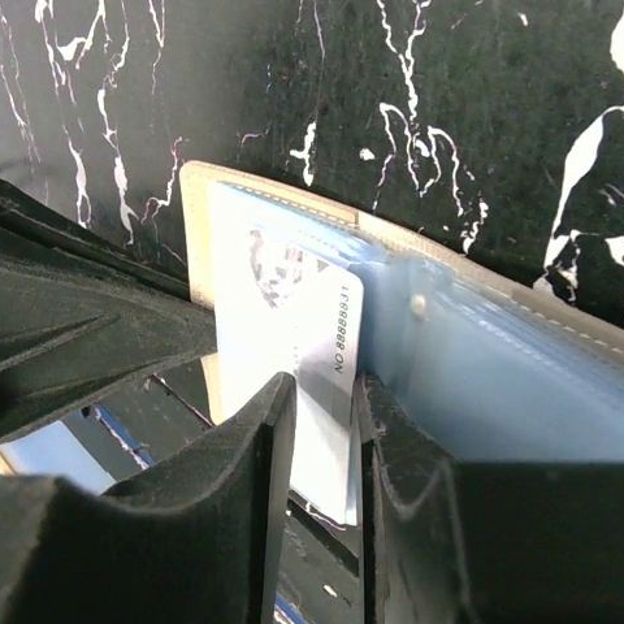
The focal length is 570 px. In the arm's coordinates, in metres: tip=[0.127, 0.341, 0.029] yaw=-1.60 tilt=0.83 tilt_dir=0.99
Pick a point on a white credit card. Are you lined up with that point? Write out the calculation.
White credit card: at (286, 295)
Where the gripper would land, going straight down: (325, 381)
Gap right in the picture ≈ -0.013 m
Gap up in the picture ≈ 0.022 m
Picture right, in the arm's axes = (cos(yaw), sin(yaw)) = (cos(-1.60), sin(-1.60)) = (-0.029, -1.000)
Picture up, in the arm's axes = (-sin(yaw), cos(yaw)) = (1.000, -0.029)
Move = gap right * picture right + gap up * picture up = -0.013 * (-0.029, -1.000) + 0.022 * (1.000, -0.029) = (0.022, 0.012) m
New position = tip + move = (0.127, 0.341) + (0.022, 0.012) = (0.149, 0.353) m
Distance to move = sqrt(0.022^2 + 0.012^2) = 0.025 m
Lined up (within 0.02 m)? 0.025 >= 0.02, so no
